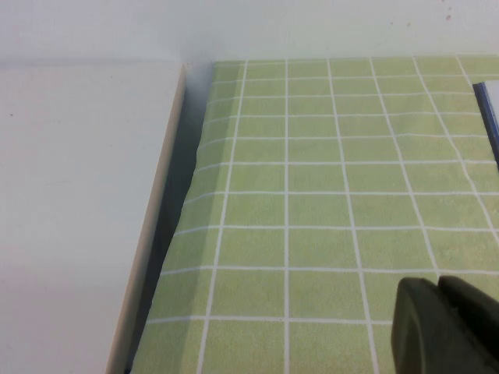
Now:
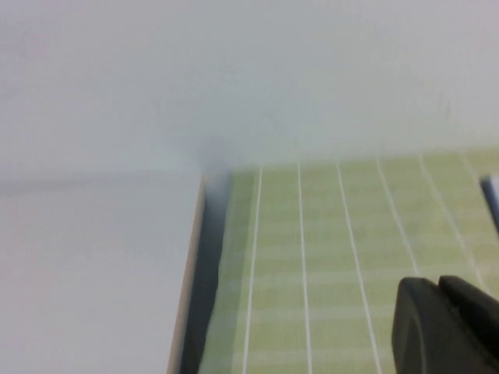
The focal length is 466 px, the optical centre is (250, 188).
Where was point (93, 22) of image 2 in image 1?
out of view
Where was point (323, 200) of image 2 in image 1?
[311, 94]
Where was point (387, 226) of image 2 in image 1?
[375, 121]
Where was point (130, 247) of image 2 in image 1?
[103, 129]
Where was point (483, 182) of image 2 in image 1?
[477, 87]
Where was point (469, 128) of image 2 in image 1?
[469, 29]
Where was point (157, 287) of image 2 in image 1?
[131, 167]
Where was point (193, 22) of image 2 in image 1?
out of view
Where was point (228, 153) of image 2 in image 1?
[211, 40]
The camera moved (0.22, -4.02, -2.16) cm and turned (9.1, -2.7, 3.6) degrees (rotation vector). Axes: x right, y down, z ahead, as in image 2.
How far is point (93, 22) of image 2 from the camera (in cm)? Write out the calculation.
Same point in image 1: out of view, so can't triangulate
Estimated depth ≈ 55.3 cm
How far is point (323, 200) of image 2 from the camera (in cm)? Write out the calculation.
Same point in image 1: (311, 94)
Lens distortion: small
Corrected for the turn = (311, 94) rotated by (-9.1, 2.7, -3.6) degrees = (328, 165)
Disparity in y = 165 - 200 = -35 px
Pixels from centre = 165 - 188 = -23 px
Depth = (focal length · move down - pixels from centre · move ahead) / disparity = (466 · (-4.02) - (-23) · (-2.16)) / (-35) = (-1873.32 - 49.68) / (-35) = -1923 / (-35) = 54.9 cm
